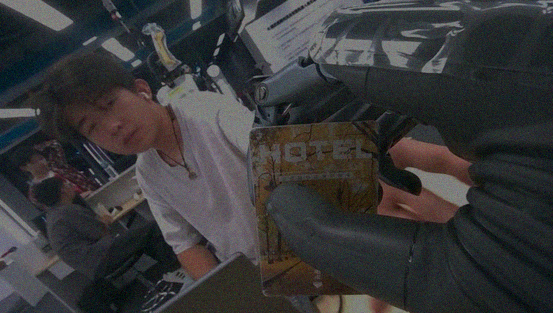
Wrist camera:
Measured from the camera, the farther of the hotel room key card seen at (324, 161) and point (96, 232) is point (96, 232).
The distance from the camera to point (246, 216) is 24.9 inches.
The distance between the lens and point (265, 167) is 4.9 inches.
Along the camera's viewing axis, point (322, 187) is 4.8 inches out.
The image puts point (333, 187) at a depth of 4.8 inches.
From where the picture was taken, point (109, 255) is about 81.4 inches away.
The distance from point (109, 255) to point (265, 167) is 95.6 inches.
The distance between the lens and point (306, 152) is 4.8 inches.
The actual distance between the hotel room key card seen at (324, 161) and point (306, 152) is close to 0.3 inches.
